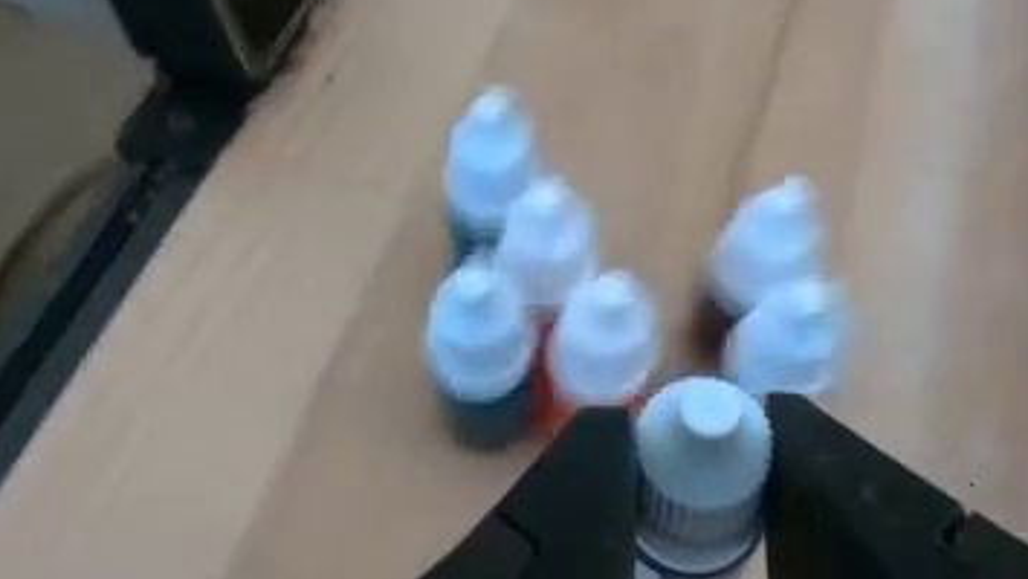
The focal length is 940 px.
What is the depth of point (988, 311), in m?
0.20
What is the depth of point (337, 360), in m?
0.19
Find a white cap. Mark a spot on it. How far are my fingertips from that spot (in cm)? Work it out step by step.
Where the fingertips would meet: pixel (695, 433), depth ~ 10.9 cm
White cap: pixel (603, 348), depth ~ 14.7 cm
Forward = object depth - fingertip depth = 14.7 - 10.9 = 3.8 cm
Right of the fingertips ~ -1.1 cm
Down from the fingertips ~ -0.7 cm
Distance = sqrt(forward**2 + right**2 + down**2) = sqrt(3.8**2 + (-1.1)**2 + (-0.7)**2) = 4.0 cm
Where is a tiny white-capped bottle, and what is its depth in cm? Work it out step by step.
Position in the image: (783, 357)
Edge pixels: (728, 337), (847, 337)
Apparent size = 847 - 728 = 119 px
Physical size ~ 1.9 cm
Distance from the camera = focal length * physical size / apparent size = 940 * 1.9 / 119 = 15.0 cm
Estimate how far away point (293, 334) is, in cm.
18.8
